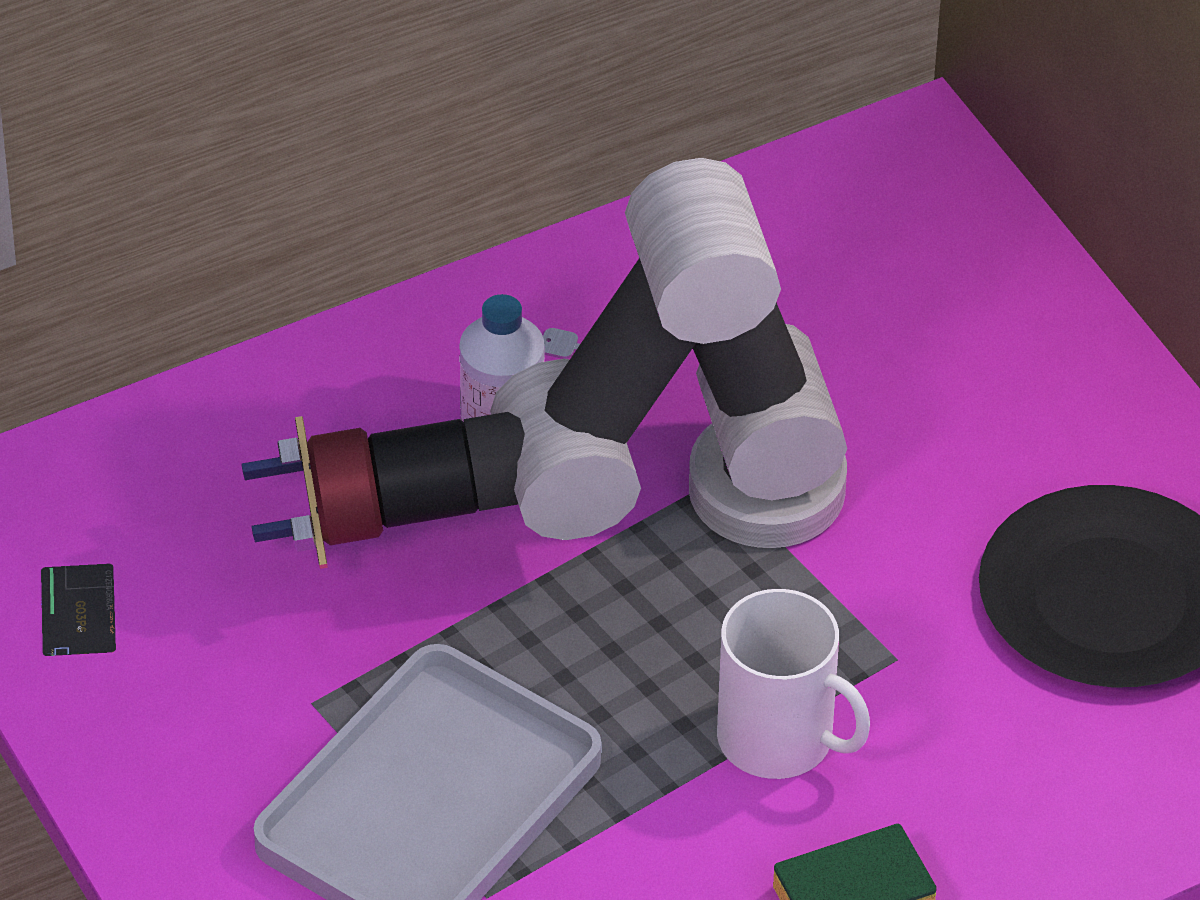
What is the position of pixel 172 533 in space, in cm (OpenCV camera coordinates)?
(-32.2, 6.3, 407.6)

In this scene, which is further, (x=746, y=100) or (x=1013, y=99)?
(x=746, y=100)

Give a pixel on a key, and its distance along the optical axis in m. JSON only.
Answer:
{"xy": [560, 343], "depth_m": 4.207}

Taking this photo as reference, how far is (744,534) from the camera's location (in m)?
4.060

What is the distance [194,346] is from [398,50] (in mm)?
459

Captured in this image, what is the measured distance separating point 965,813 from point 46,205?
179.1 cm

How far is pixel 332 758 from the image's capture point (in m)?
3.919

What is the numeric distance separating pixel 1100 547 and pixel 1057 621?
0.082 metres

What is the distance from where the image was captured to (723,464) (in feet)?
13.386

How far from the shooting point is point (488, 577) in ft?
13.289

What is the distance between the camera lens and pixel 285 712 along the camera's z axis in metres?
3.962

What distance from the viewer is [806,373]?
4016 millimetres

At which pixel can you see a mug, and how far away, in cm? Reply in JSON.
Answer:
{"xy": [782, 685], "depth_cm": 384.6}

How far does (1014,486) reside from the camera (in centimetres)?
411.8

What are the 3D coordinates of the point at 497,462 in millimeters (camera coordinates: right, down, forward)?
(-75, 9, 3951)

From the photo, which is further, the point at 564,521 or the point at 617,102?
the point at 617,102

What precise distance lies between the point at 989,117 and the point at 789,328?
399mm

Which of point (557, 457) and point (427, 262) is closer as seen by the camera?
point (557, 457)

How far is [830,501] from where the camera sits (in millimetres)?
4062
